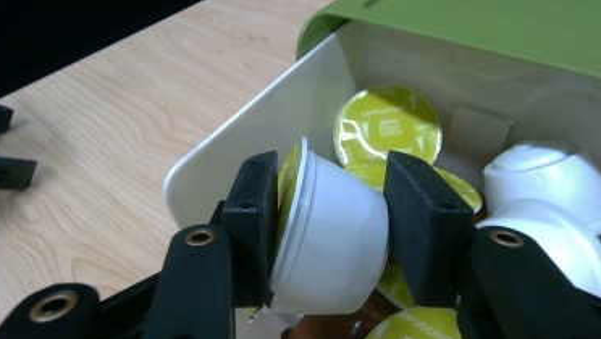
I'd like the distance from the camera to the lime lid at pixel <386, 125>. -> Maybe 0.180 m.
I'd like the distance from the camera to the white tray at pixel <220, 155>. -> Maybe 0.129 m.
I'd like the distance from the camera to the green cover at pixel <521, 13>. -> Maybe 0.138 m.
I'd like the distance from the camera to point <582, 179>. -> Maybe 0.134 m.
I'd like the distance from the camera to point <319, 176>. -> Maybe 0.088 m.
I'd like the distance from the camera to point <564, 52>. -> Maybe 0.115 m.
